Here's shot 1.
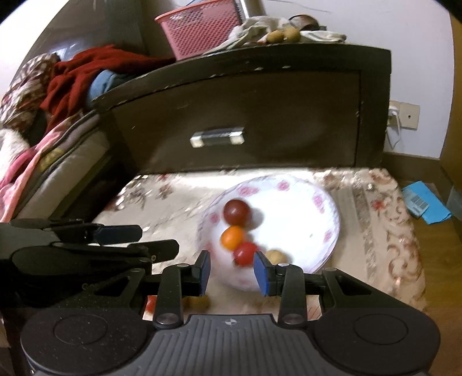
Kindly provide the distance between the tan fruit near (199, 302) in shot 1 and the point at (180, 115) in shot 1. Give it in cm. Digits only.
28
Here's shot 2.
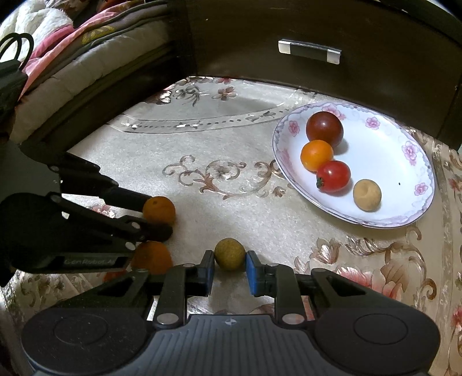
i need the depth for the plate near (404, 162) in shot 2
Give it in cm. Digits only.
18
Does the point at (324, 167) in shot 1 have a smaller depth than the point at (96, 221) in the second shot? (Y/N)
N
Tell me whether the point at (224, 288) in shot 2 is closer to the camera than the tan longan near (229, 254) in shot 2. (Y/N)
N
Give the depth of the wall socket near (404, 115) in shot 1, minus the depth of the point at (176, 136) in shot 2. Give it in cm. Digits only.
22
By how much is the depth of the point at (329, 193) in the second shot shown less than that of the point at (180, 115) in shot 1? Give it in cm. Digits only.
15
